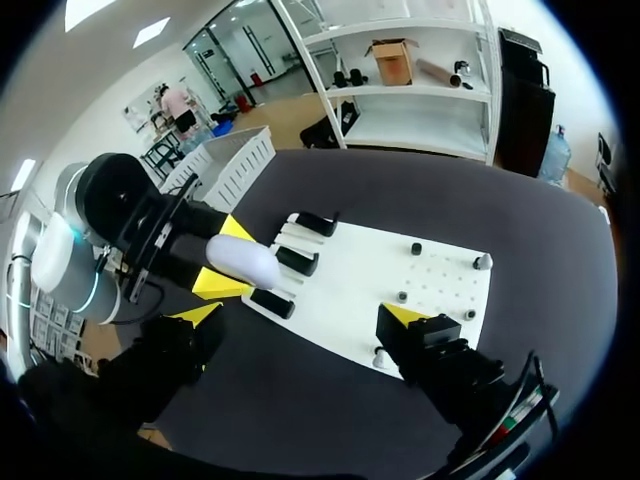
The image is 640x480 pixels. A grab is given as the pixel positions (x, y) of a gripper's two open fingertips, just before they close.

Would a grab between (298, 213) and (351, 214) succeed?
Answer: No

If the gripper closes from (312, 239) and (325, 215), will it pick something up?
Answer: Yes

